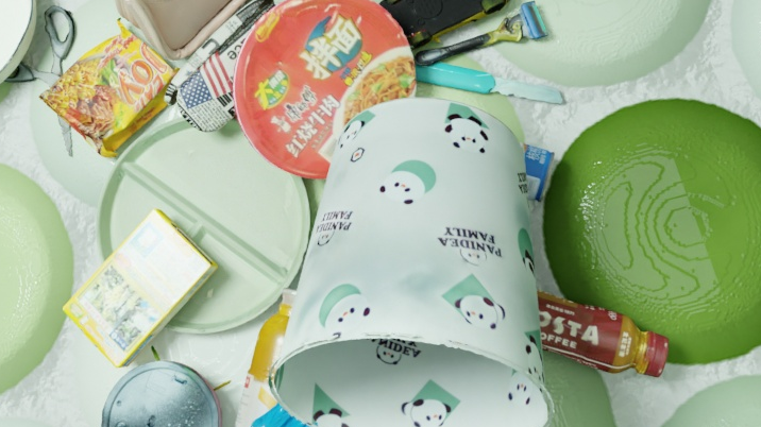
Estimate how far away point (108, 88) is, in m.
1.039
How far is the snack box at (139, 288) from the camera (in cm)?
98.9
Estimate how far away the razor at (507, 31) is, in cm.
103.7
